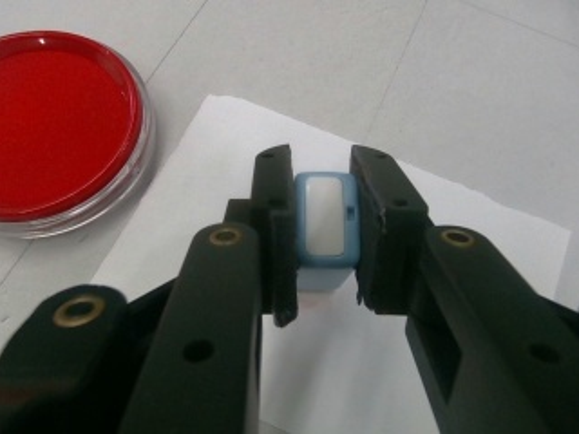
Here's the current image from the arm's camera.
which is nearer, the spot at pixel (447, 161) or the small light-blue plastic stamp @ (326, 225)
the small light-blue plastic stamp @ (326, 225)

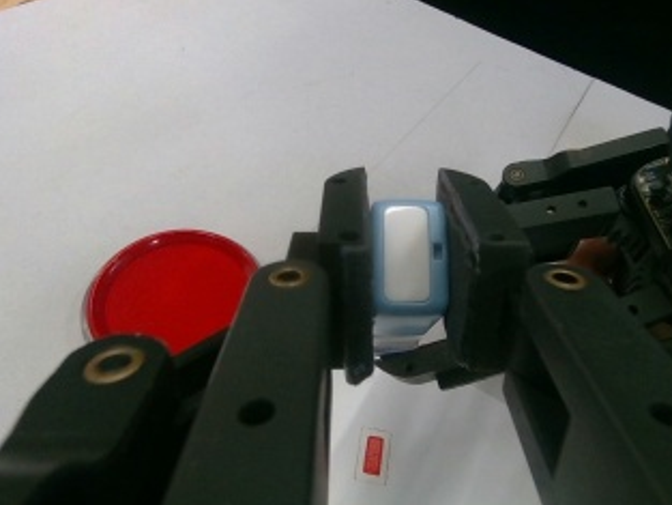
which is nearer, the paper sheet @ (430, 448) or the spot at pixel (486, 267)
the spot at pixel (486, 267)

